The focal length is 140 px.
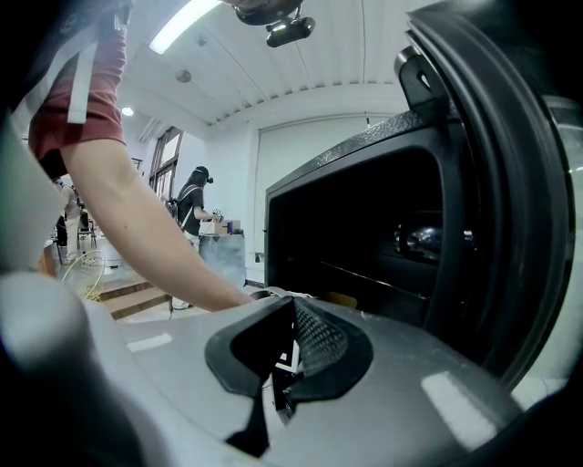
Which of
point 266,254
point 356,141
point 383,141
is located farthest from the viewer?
point 266,254

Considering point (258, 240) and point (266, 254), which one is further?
point (258, 240)

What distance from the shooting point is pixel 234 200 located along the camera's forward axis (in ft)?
6.687

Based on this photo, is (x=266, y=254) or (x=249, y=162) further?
(x=249, y=162)

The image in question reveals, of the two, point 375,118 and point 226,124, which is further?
point 226,124

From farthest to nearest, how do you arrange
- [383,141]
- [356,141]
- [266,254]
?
[266,254] > [356,141] > [383,141]

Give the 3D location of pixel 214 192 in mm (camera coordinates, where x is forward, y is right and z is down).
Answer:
(2187, -1387, -668)

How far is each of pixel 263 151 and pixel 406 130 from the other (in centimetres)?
236.0

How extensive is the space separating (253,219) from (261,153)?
1.081 metres

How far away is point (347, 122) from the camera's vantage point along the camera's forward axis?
5.140 feet

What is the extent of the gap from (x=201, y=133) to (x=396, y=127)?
3255mm

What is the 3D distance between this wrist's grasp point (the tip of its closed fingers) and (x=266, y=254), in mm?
240

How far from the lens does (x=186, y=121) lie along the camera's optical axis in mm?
1663

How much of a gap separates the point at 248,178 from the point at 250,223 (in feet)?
2.237

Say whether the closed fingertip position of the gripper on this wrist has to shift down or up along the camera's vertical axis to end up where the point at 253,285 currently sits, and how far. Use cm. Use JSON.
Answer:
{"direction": "down", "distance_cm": 78.7}

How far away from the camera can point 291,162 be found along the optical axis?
6.158 feet

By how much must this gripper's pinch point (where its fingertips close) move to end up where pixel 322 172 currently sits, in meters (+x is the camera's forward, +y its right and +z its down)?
(0.053, 0.043, -0.124)

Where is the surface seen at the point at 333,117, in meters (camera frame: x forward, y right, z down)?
(1.612, 0.585, -1.641)

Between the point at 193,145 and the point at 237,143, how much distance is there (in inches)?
57.89

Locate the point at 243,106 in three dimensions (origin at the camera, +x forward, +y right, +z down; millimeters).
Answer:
(1741, -821, -2062)

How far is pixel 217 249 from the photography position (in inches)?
58.31

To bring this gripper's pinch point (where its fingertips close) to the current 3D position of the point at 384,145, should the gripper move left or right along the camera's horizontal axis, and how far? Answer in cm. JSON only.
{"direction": "right", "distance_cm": 8.2}

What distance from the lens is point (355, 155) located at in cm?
11.7

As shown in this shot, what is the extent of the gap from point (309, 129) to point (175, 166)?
13.430 feet

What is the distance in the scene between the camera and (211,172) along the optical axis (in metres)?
2.199

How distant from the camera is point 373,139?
0.323 feet

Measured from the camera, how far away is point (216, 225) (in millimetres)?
2132
